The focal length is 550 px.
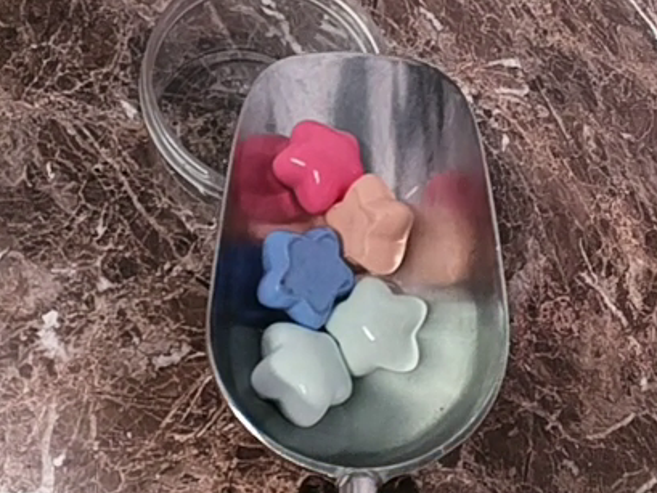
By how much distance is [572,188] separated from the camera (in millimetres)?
282

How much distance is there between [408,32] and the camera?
10.19 inches

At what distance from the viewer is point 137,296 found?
0.202 metres

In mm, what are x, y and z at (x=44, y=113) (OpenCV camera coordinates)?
(-115, -52, 197)

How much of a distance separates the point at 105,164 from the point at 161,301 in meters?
0.058

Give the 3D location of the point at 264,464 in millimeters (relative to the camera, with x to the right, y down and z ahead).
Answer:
(-26, 88, 210)

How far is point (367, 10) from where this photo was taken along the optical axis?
25.2 cm

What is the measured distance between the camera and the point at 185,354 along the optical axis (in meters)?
0.205

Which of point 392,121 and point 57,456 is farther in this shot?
point 57,456

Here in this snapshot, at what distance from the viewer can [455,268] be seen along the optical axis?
0.116 meters

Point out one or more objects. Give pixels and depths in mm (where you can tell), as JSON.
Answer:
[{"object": "metal scoop", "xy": [410, 408], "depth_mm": 105}, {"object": "clear round jar", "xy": [177, 18]}]

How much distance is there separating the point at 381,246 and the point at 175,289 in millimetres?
113

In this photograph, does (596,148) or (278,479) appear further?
(596,148)

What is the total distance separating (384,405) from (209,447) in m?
0.123

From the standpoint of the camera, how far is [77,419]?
0.188 metres

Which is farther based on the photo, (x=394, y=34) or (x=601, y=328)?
(x=601, y=328)

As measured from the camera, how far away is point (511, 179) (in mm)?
268

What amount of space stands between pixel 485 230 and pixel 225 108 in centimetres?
14.4
